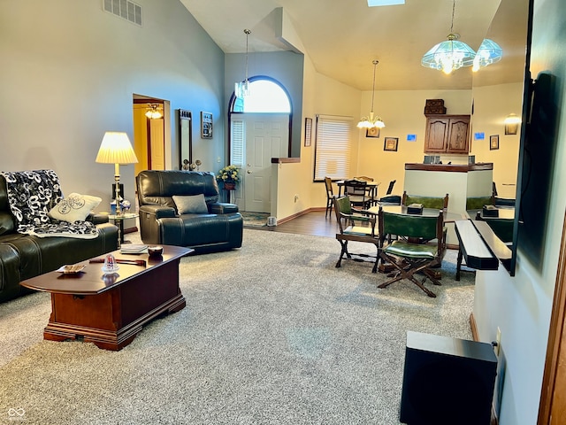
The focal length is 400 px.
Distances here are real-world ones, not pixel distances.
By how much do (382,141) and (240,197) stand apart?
3696 millimetres

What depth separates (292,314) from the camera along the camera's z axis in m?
3.28

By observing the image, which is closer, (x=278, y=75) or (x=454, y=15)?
(x=454, y=15)

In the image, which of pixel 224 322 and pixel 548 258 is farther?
pixel 224 322

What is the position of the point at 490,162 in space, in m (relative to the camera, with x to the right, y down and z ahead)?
(1.08, -0.26, 2.08)

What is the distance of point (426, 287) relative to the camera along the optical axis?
410 cm

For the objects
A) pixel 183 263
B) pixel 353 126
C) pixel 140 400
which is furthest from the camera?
pixel 353 126

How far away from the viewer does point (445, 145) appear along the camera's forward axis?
29.2 feet

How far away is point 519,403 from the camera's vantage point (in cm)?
154

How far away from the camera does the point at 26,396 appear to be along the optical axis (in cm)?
212

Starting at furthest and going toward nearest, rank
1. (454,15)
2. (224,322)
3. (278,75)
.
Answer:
(278,75) > (454,15) > (224,322)

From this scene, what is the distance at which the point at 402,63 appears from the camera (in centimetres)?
777

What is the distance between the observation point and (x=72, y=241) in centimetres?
390

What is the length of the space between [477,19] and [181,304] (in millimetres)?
5866

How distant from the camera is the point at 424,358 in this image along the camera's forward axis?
1.90 m

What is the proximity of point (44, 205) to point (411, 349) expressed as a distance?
13.0ft

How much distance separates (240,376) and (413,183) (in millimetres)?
4297

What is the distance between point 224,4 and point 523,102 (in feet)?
21.4

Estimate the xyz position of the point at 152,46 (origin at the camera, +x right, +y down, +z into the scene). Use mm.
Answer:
(-2117, -2691, 6453)

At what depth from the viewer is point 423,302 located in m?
3.64

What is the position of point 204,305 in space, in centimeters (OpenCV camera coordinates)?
(-67, 80, 342)

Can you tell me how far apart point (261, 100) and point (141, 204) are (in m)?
4.23

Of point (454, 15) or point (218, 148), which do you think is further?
point (218, 148)
